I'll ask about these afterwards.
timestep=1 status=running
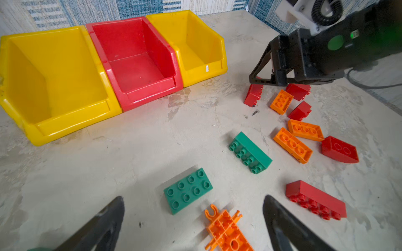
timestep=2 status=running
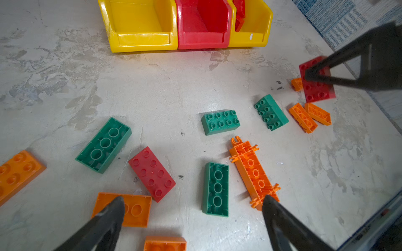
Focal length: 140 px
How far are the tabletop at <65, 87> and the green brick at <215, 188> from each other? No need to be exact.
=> 28 centimeters
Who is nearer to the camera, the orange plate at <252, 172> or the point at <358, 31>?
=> The orange plate at <252, 172>
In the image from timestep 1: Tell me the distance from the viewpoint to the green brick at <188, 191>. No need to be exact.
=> 19 centimeters
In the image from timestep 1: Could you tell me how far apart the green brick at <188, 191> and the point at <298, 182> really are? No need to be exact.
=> 17 centimeters
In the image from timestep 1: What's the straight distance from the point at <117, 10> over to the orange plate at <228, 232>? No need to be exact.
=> 56 centimeters
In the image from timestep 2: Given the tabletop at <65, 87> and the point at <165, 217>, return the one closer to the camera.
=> The point at <165, 217>
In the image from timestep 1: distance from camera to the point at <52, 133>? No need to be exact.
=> 20 centimeters
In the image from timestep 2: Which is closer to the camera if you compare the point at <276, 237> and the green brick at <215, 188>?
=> The point at <276, 237>
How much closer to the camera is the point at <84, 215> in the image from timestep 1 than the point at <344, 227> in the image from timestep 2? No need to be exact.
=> 7 centimeters
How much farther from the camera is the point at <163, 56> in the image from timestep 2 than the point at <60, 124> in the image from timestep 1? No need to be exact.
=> 10 centimeters
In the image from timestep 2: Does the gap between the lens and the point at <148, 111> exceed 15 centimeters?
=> Yes
